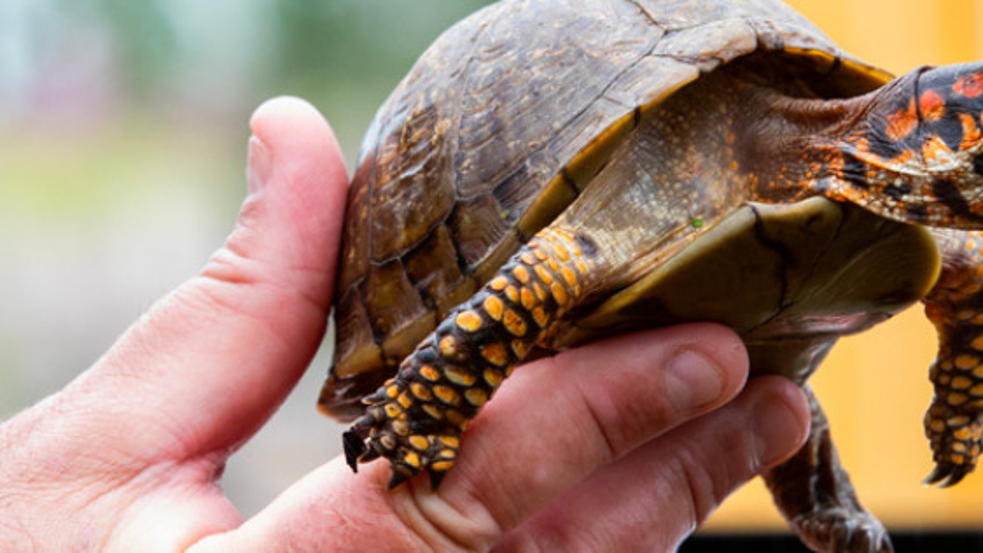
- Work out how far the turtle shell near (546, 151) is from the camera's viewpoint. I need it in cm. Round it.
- 32 cm
